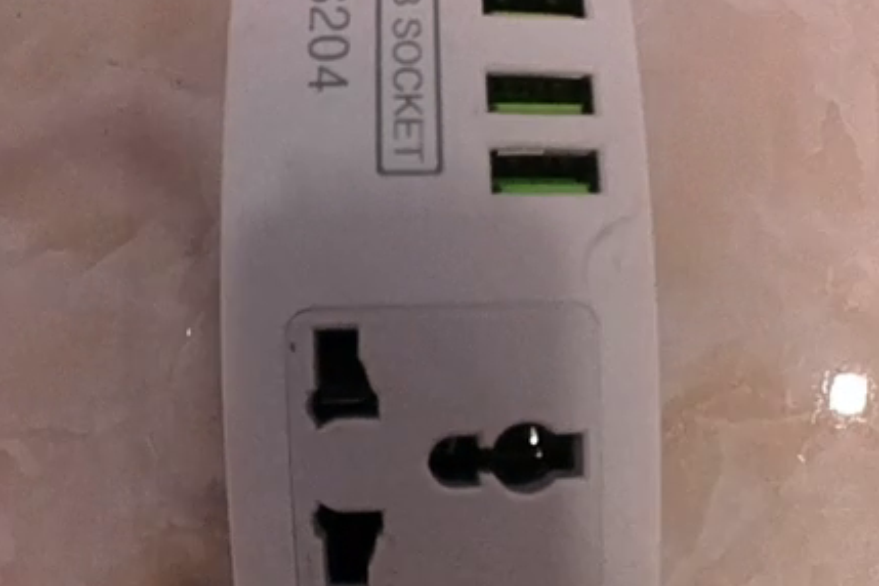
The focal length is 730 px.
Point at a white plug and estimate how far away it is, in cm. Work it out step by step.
Position in the image: (443, 343)
Opposite edges: (224, 323), (654, 323)
Span in the image = 654 - 224 = 430 px
True span ≈ 4.8 cm
Depth = focal length × true span / span in the image = 730 × 4.8 / 430 = 8.1 cm
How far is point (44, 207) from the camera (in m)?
0.106
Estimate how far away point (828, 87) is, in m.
0.116
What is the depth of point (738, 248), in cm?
11.2
